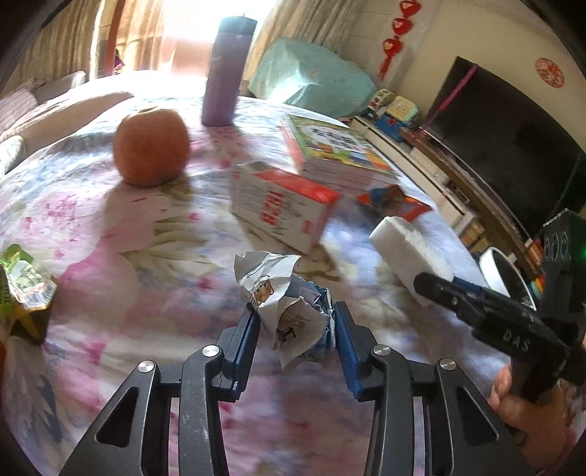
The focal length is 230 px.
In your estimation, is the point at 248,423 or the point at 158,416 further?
the point at 248,423

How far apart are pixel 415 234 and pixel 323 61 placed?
199.0cm

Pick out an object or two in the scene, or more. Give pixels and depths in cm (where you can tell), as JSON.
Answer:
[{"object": "purple flask", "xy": [225, 69], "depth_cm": 24.0}, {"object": "TV", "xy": [505, 135]}, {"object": "green wrapper", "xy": [22, 282]}, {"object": "floral tablecloth", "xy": [121, 264], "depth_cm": 13.0}, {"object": "crumpled printed paper wad", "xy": [284, 304], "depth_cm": 9.9}]

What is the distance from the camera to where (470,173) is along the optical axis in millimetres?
1037

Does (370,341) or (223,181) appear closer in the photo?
(370,341)

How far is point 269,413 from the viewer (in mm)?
110

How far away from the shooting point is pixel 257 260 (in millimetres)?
122

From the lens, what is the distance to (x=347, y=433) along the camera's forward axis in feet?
0.36

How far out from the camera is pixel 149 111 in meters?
0.16

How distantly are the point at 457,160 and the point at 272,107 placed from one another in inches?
51.60

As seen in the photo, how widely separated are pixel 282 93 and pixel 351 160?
1.60 m

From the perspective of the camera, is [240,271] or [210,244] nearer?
[240,271]

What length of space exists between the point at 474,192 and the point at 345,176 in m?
1.13

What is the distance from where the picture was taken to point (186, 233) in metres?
0.17

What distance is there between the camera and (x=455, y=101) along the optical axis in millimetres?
961

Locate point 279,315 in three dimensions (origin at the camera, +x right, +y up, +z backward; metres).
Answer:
(-0.007, -0.028, -0.098)

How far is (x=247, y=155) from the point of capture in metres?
0.27

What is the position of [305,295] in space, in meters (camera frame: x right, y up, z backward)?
(0.004, -0.021, -0.108)
